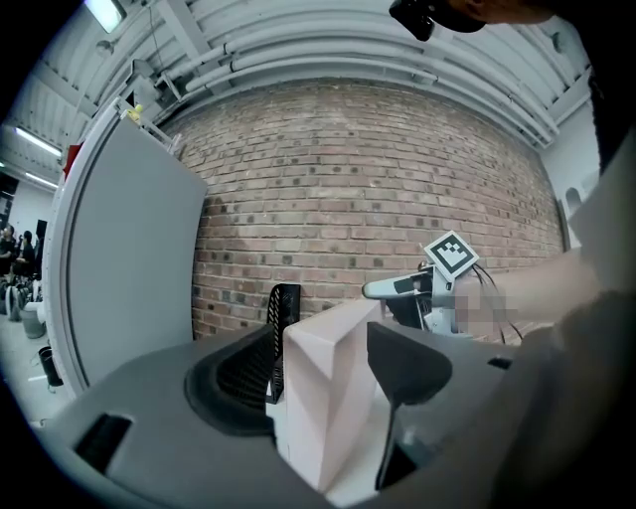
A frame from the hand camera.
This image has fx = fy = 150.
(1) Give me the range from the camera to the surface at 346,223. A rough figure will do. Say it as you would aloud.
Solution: fifty-nine centimetres
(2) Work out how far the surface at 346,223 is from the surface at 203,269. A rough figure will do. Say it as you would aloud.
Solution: seventy centimetres
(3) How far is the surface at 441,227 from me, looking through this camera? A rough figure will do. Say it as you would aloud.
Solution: fifty-six centimetres
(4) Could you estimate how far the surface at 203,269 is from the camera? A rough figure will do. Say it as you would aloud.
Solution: sixty-one centimetres
